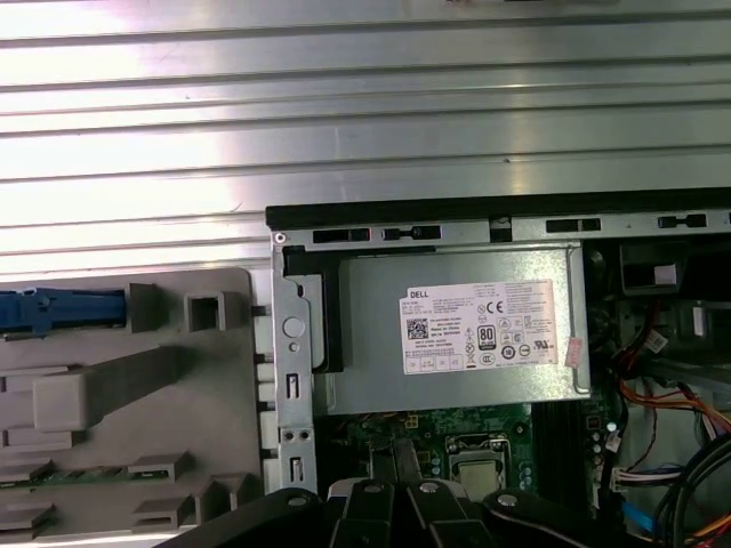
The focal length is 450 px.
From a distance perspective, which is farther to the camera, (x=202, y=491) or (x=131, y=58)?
(x=131, y=58)

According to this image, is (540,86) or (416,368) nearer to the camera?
(416,368)

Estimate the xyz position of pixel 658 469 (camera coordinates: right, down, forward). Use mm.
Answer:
(212, 138, 324)

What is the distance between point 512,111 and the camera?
38.9cm

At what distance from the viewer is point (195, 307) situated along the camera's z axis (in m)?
0.338

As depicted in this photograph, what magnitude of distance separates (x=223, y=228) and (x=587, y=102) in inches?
13.13

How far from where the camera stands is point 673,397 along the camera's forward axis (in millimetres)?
345

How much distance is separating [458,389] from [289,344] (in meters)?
0.085

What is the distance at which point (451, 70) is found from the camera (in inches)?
15.31

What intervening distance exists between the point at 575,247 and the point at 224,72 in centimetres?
31.9

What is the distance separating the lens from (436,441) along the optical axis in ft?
1.172

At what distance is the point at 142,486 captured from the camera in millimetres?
362

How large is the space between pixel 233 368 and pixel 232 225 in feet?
0.390

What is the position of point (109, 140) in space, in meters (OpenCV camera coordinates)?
(-0.218, -0.118, 0.379)

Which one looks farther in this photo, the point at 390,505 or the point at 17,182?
the point at 17,182

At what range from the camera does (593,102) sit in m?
0.391

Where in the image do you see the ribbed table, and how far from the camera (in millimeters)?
[342, 103], 386 millimeters

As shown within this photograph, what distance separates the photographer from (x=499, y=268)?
0.223 m
